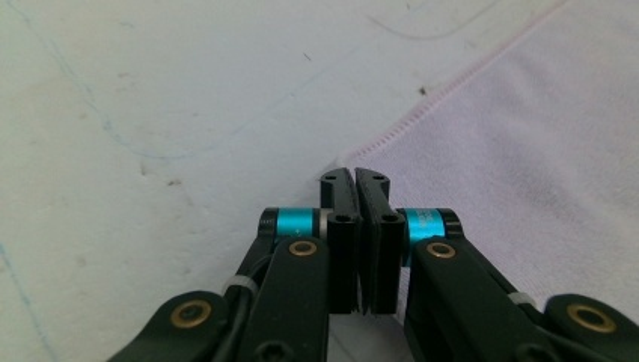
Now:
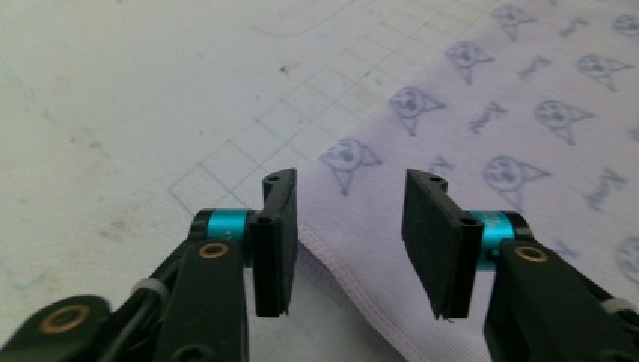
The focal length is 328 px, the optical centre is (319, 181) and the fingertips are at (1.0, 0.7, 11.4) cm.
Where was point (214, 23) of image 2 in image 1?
[322, 10]
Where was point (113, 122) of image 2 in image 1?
[197, 149]
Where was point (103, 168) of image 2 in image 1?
[186, 221]
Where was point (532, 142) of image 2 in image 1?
out of view
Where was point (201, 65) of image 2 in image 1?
[309, 73]
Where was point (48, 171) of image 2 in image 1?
[114, 217]
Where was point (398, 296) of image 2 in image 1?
out of view
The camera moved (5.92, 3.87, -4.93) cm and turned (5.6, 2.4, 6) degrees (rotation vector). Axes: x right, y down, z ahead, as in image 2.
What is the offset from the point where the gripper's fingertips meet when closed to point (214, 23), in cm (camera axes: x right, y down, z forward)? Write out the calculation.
Same point in image 1: (322, 10)
Lens distortion: small
With the camera's turn undone = (322, 10) rotated by (-5.6, -2.4, -6) degrees = (293, 50)
Parallax in x = 293 − 214 = 79 px
Pixels from centre = 293 − 319 = -26 px
Depth = (focal length × move right − pixels from centre × move ahead) / parallax = (328 × 5.92 − (-26) × (-4.93)) / 79 = (1941.76 − 128.18) / 79 = 1813.58 / 79 = 23.0 cm
Right of the camera = (x − centre x) × depth / focal length = (214 − 319) × 23.0 / 328 = -7.4 cm
Down from the camera = (y − centre y) × depth / focal length = (23 − 181) × 23.0 / 328 = -11.1 cm
Offset = (right, down, depth) − fingertips = (-7.4, -11.1, 23.0) − (1.0, 0.7, 11.4) = (-8.4, -11.8, 11.6) cm
Would closing now pinch that exact spot? no
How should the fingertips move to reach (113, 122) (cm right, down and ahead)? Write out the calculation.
Same point in image 1: (197, 149)
Lens distortion: small
With the camera's turn undone = (197, 149) rotated by (-5.6, -2.4, -6) degrees = (180, 195)
Parallax in y = 195 − 122 = 73 px
Pixels from centre = 195 − 181 = 14 px
Depth = (focal length × move down − pixels from centre × move ahead) / parallax = (328 × 3.87 − 14 × (-4.93)) / 73 = (1269.36 − (-69.02)) / 73 = 1338.38 / 73 = 18.3 cm
Right of the camera = (x − centre x) × depth / focal length = (113 − 319) × 18.3 / 328 = -11.5 cm
Down from the camera = (y − centre y) × depth / focal length = (122 − 181) × 18.3 / 328 = -3.3 cm
Offset = (right, down, depth) − fingertips = (-11.5, -3.3, 18.3) − (1.0, 0.7, 11.4) = (-12.5, -4.0, 6.9) cm
Would closing now pinch that exact spot? no
